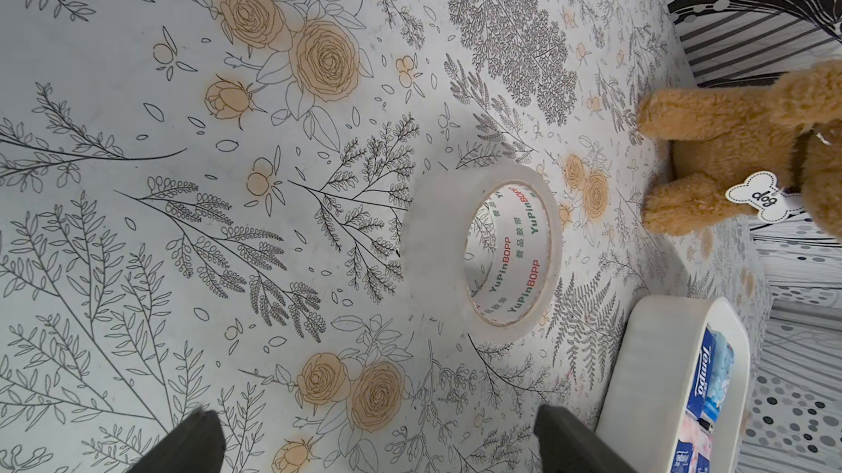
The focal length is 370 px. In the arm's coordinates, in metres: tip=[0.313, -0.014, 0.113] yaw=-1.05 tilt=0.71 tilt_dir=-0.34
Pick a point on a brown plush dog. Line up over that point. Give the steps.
Brown plush dog: at (803, 117)
Where the gripper would land: (256, 319)
Gap right in the image: about 0.364 m
Gap up in the image: about 0.110 m
Image right, in the arm's axes = (cos(yaw), sin(yaw)) = (cos(-1.05), sin(-1.05)) = (0.498, -0.867)
Image up, in the arm's axes = (-sin(yaw), cos(yaw)) = (0.867, 0.498)
Move = gap right * image right + gap up * image up = 0.364 * (0.498, -0.867) + 0.110 * (0.867, 0.498) = (0.277, -0.261) m
Goal = tip + move = (0.313, -0.014) + (0.277, -0.261) = (0.590, -0.275) m
Length of the move = sqrt(0.277^2 + (-0.261)^2) = 0.381 m
Lined up already (within 0.02 m)? 0.381 >= 0.02, so no
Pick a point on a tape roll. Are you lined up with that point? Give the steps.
Tape roll: at (524, 217)
Where the gripper would land: (256, 319)
Gap right in the image: about 0.169 m
Gap up in the image: about 0.044 m
Image right, in the arm's axes = (cos(yaw), sin(yaw)) = (cos(-1.05), sin(-1.05)) = (0.498, -0.867)
Image up, in the arm's axes = (-sin(yaw), cos(yaw)) = (0.867, 0.498)
Move = gap right * image right + gap up * image up = 0.169 * (0.498, -0.867) + 0.044 * (0.867, 0.498) = (0.122, -0.125) m
Goal = tip + move = (0.313, -0.014) + (0.122, -0.125) = (0.435, -0.139) m
Length of the move = sqrt(0.122^2 + (-0.125)^2) = 0.175 m
Lined up (within 0.02 m)? 0.175 >= 0.02, so no
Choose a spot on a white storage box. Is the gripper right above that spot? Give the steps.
White storage box: at (645, 402)
Where the gripper would land: (256, 319)
Gap right in the image: about 0.334 m
Gap up in the image: about -0.117 m
Image right, in the arm's axes = (cos(yaw), sin(yaw)) = (cos(-1.05), sin(-1.05)) = (0.498, -0.867)
Image up, in the arm's axes = (-sin(yaw), cos(yaw)) = (0.867, 0.498)
Move = gap right * image right + gap up * image up = 0.334 * (0.498, -0.867) + (-0.117) * (0.867, 0.498) = (0.065, -0.348) m
Goal = tip + move = (0.313, -0.014) + (0.065, -0.348) = (0.378, -0.362) m
Length of the move = sqrt(0.065^2 + (-0.348)^2) = 0.354 m
Lined up (within 0.02 m)? 0.354 >= 0.02, so no
